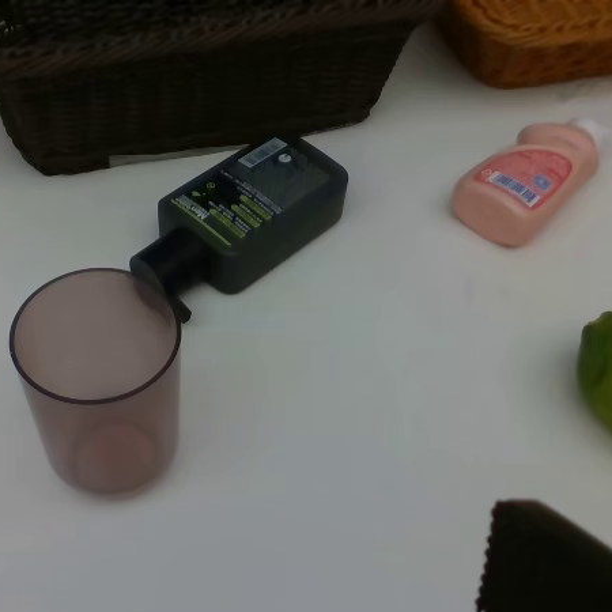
How far must the end effector travel sideways and vertically to aim directly at the dark brown woven wicker basket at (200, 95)?
Answer: Left 4 mm, up 11 mm
Distance of the green oval fruit from the gripper fingertips?
Options: 656 mm | 1305 mm | 330 mm | 2593 mm
Answer: 330 mm
is the dark green-black bottle on the gripper's right side
Options: Yes | No
Answer: Yes
From the fingertips, how far forward (along the gripper axis) is the dark green-black bottle?
Options: 90 mm | 347 mm | 176 mm | 682 mm
Answer: 347 mm
how far till the fingertips are even with the dark brown woven wicker basket
Options: 198 mm | 287 mm | 603 mm | 416 mm
Answer: 416 mm
